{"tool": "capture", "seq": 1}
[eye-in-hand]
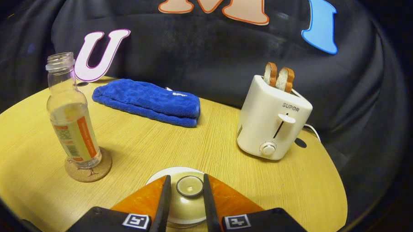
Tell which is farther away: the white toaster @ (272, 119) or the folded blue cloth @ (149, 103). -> The folded blue cloth
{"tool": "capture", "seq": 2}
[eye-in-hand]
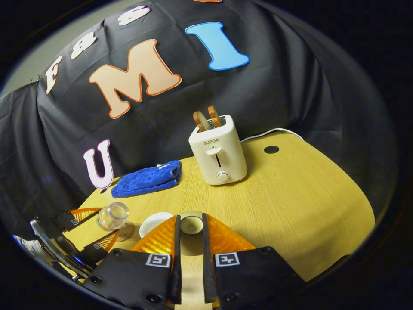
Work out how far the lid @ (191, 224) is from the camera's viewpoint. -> 12.4 centimetres
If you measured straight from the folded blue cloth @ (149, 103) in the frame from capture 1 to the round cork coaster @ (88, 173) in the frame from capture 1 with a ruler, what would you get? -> 26.1 centimetres
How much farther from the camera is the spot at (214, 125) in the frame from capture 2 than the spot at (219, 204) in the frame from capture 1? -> 33.0 centimetres
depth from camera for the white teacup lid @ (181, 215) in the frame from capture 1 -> 10.6 centimetres
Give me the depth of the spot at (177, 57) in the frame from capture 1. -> 51.8 centimetres
